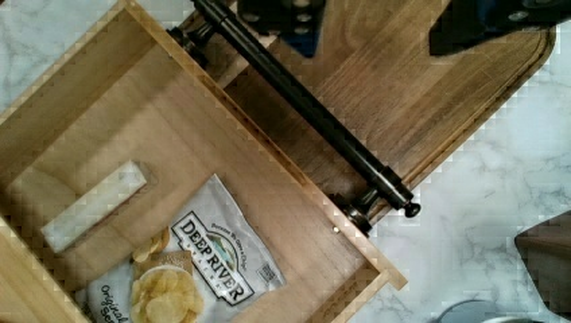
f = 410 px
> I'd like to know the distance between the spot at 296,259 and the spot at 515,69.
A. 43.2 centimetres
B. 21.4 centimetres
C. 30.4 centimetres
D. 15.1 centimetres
C
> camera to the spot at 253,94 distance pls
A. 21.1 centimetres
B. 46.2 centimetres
B
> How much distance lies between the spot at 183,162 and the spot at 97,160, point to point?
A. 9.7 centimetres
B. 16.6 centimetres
A
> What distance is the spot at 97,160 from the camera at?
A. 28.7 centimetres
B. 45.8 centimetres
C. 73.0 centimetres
B
